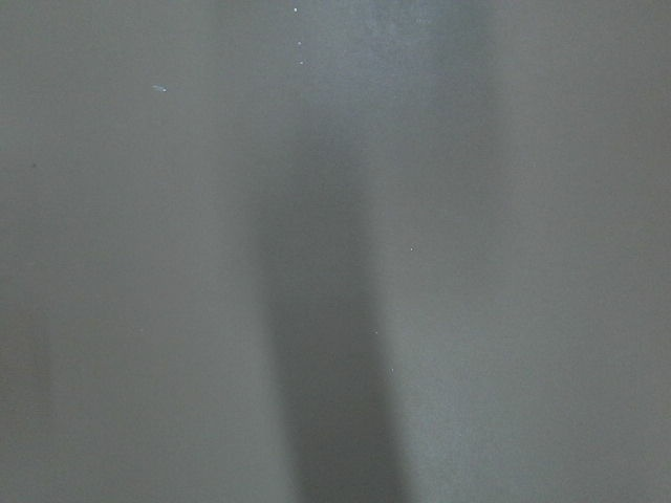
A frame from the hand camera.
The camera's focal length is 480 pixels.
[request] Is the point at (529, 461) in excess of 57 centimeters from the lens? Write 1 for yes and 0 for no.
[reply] 0
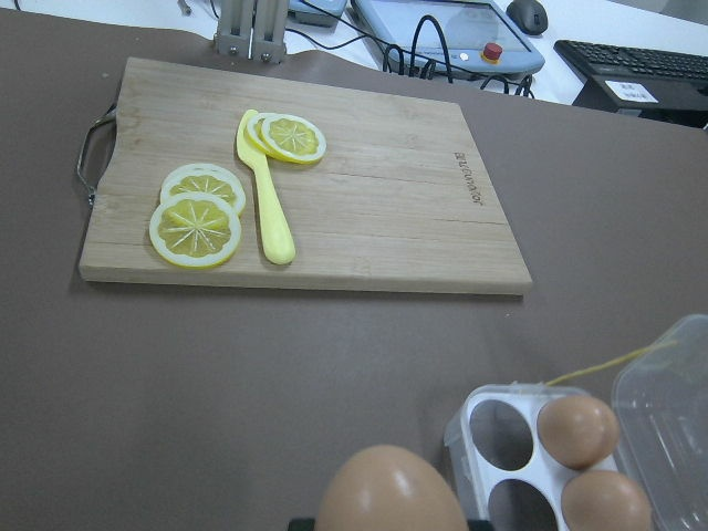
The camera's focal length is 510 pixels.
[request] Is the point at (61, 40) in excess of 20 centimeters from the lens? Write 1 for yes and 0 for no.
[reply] 1
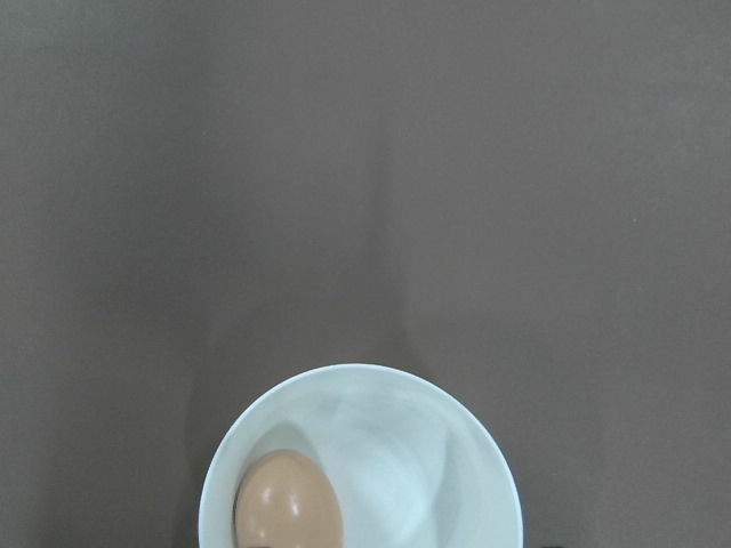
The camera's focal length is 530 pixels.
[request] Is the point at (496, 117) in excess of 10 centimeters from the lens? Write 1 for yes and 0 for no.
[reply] 1
